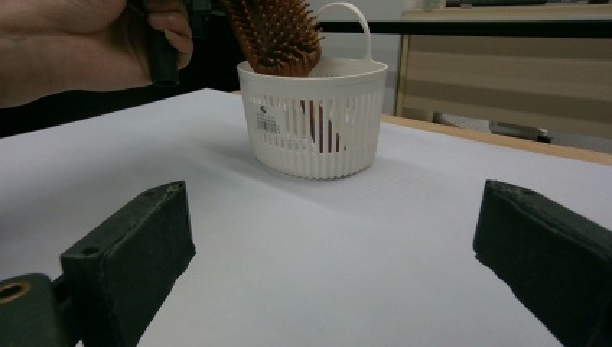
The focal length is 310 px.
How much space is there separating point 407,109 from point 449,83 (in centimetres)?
22.6

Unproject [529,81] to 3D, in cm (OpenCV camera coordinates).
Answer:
(84.1, -34.3, 117.1)

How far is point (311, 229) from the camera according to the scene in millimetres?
247

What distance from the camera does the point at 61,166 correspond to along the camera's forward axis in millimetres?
359

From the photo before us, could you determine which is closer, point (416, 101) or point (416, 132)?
point (416, 132)

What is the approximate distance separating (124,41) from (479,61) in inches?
52.28

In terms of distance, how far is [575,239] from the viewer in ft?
0.207

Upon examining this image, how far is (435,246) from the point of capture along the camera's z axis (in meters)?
0.225

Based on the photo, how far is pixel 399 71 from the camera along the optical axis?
56.50 inches

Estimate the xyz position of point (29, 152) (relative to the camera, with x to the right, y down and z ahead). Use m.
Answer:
(-0.353, -0.026, 0.399)

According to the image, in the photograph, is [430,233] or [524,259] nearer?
[524,259]

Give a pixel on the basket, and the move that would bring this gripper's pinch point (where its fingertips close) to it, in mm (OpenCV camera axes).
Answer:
(311, 120), offset (-4, -54, 171)

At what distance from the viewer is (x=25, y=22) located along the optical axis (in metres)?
0.210

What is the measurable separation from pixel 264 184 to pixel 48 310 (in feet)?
0.857

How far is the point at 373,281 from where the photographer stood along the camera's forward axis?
0.198 m

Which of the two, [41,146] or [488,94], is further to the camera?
[488,94]

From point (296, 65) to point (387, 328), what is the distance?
0.812ft

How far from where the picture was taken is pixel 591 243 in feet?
0.199
